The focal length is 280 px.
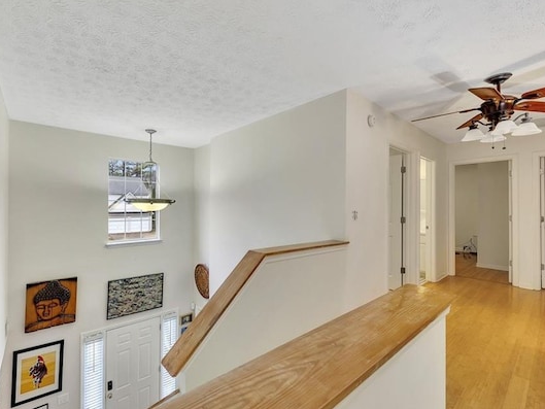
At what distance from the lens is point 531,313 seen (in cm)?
352

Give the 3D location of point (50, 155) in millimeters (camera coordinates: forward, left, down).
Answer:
(3860, 3225, -719)

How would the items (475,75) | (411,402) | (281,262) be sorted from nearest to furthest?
(411,402), (281,262), (475,75)

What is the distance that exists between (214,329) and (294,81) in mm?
2191

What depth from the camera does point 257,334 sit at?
2025 millimetres

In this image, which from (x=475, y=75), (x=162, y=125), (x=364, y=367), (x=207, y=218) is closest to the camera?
(x=364, y=367)

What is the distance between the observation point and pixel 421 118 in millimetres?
3436

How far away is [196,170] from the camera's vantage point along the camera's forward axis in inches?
217

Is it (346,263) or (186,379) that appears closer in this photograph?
(186,379)

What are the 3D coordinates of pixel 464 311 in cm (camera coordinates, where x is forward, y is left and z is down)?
(355, -224, 126)

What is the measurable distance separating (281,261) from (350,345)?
1.32 meters

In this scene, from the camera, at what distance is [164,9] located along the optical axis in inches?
63.1

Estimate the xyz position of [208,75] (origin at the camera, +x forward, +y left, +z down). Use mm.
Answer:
(2471, 578, -1147)

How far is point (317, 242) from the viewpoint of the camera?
2.80m

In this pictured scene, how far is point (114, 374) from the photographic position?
176 inches

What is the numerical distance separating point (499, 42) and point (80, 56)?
304cm

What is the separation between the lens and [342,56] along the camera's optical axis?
7.22 feet

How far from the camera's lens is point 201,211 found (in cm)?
541

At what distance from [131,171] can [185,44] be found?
11.2ft

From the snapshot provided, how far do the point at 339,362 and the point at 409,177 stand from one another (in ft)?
12.6

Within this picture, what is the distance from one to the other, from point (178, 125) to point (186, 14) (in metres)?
2.42

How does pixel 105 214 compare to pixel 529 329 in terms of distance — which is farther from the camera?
pixel 105 214

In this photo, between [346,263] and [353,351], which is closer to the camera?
[353,351]
